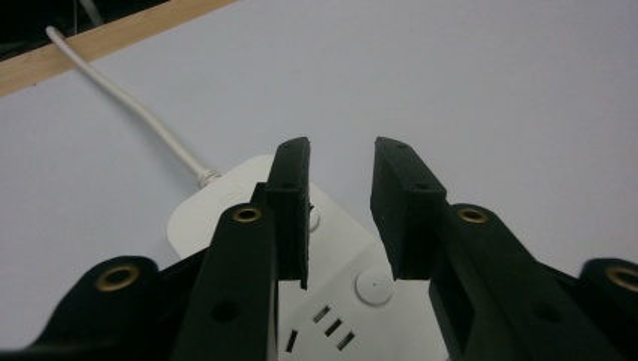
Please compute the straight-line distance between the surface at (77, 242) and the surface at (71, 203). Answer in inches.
1.1 in
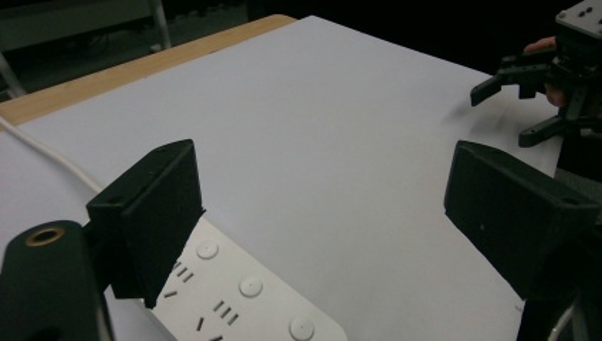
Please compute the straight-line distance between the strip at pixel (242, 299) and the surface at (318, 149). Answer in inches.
7.9 in
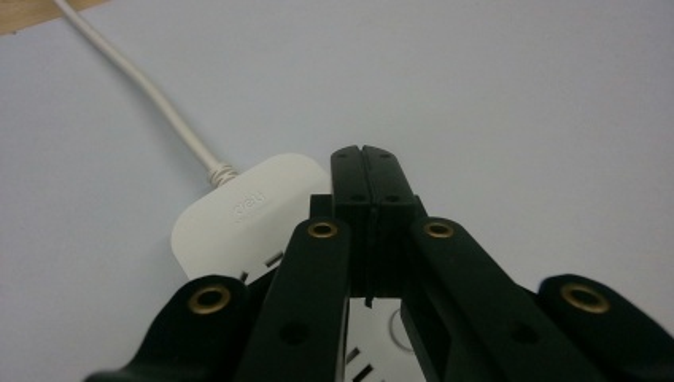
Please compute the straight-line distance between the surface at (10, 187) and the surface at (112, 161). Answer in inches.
1.9 in
